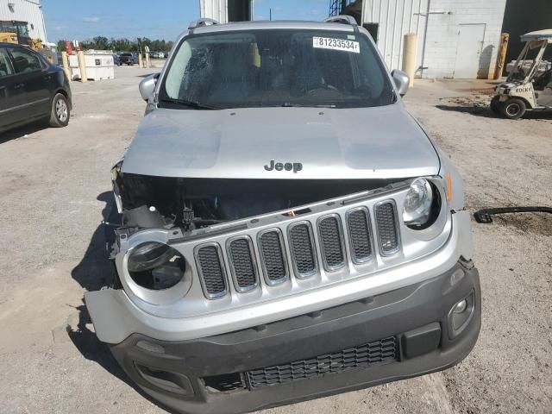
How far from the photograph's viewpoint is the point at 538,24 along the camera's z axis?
25375 millimetres

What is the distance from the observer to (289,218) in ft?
6.50

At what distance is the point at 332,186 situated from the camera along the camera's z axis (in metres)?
2.34

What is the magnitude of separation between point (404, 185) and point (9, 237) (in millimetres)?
4172

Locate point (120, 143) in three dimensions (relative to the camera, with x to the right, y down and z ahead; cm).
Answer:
(-301, -123, 861)

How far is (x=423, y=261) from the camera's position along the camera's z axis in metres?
2.08

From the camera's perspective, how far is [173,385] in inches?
84.3

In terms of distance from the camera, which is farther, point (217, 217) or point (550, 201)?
point (550, 201)

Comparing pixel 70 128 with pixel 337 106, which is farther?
pixel 70 128

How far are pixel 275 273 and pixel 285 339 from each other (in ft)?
0.96

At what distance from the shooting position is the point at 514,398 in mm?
2408

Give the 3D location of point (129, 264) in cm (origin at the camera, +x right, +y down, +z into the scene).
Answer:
(-68, 27, 207)

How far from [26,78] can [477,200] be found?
846 centimetres

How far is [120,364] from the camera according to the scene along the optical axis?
2.21m

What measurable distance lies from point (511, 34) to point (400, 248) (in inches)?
1140

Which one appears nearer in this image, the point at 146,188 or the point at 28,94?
the point at 146,188

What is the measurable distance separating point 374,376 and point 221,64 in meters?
2.56

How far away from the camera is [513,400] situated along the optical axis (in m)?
2.39

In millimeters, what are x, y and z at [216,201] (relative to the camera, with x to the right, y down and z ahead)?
(-325, -31, 2447)

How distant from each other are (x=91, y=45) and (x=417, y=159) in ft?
266

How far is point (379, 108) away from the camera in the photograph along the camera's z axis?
313cm

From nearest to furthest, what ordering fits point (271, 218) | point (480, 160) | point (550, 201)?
point (271, 218) → point (550, 201) → point (480, 160)

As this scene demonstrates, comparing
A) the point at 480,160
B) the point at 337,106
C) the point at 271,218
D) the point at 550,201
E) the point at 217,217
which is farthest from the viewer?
the point at 480,160
